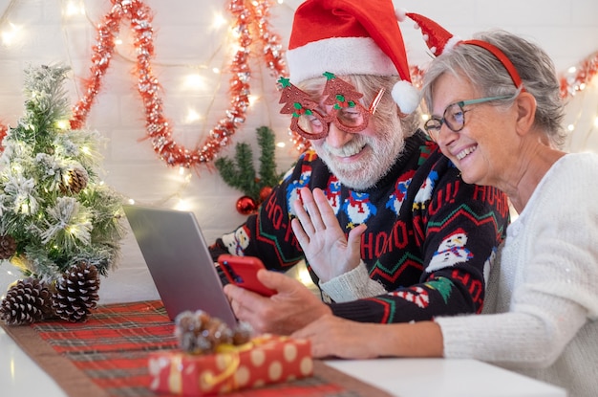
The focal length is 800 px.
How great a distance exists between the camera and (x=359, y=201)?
2168 mm

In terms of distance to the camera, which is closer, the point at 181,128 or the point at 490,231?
the point at 490,231

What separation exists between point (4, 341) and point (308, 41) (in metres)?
1.06

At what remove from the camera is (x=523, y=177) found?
1.77m

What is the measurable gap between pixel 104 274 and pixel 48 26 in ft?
2.83

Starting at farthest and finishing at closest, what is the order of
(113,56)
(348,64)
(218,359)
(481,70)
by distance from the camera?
(113,56) → (348,64) → (481,70) → (218,359)

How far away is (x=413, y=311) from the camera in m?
1.60

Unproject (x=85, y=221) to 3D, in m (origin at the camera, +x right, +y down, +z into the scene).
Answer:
(-0.56, 0.06, 2.12)

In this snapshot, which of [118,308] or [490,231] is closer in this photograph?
[490,231]

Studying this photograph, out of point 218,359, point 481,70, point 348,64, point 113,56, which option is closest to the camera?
point 218,359

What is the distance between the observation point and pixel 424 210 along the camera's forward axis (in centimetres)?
196

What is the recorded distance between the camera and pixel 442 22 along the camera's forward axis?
2.85 metres

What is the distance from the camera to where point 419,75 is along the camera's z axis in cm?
276

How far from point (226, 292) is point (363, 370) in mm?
329

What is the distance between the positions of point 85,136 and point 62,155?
4.2 inches

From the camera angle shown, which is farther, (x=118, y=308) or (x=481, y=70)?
(x=118, y=308)

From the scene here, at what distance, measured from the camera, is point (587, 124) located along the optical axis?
298 centimetres

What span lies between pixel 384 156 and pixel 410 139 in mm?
137

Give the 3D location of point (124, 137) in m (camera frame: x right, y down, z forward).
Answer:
(-0.57, -0.20, 2.60)

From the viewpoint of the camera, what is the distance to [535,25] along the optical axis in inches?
115

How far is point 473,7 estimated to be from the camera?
287 cm

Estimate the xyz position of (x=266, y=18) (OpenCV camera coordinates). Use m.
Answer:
(-0.11, -0.59, 2.64)

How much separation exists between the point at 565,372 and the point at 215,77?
151cm
